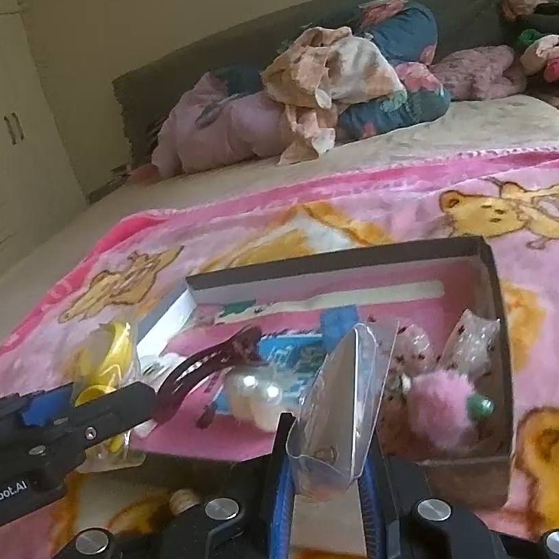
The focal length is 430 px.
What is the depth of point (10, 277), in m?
1.079
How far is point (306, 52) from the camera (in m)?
1.069
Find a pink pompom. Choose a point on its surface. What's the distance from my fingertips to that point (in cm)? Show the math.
Where the fingertips would meet: at (329, 439), depth ≈ 12.9 cm
Pink pompom: at (439, 394), depth ≈ 18.4 cm
Ahead = object depth − fingertip depth = 18.4 − 12.9 = 5.5 cm
Right of the fingertips ≈ 5.0 cm
Down from the fingertips ≈ -0.4 cm
Straight-line distance = √(ahead² + right² + down²) = √(5.5² + 5.0² + (-0.4)²) = 7.4 cm
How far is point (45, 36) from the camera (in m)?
1.930
